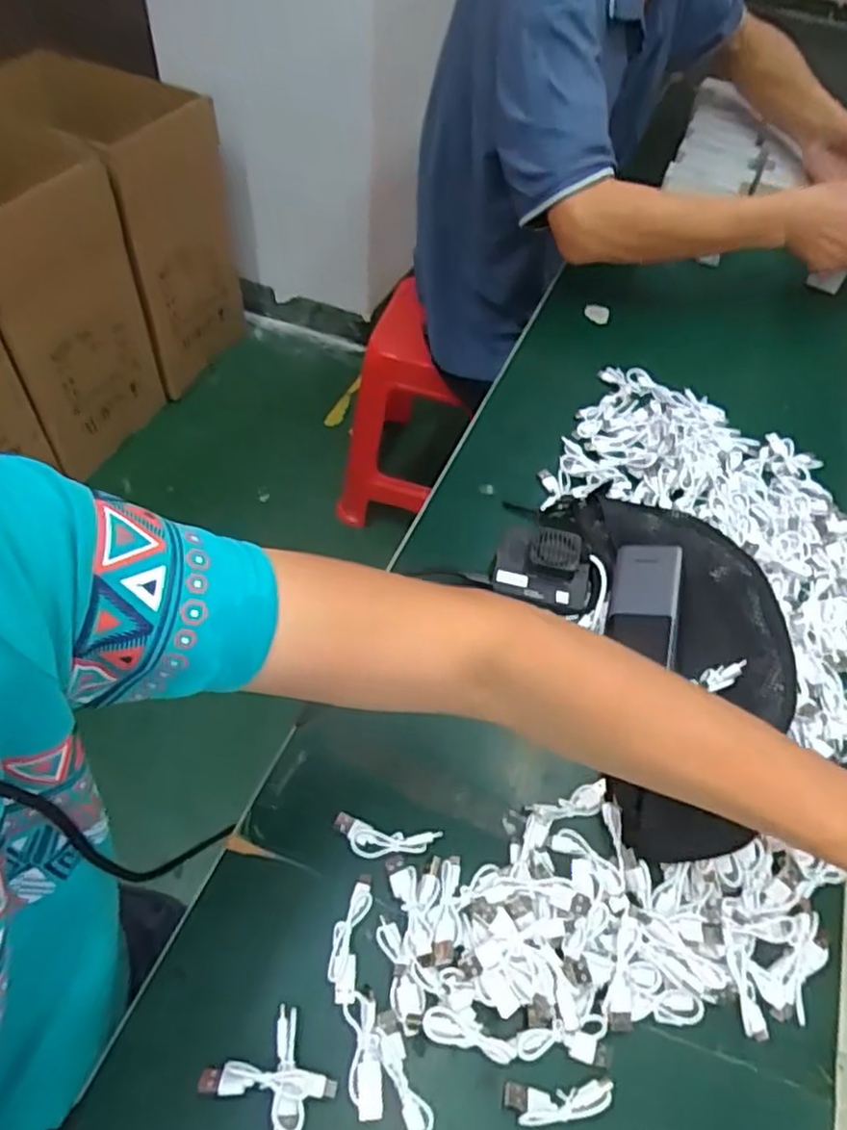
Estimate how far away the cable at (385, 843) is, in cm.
48.7
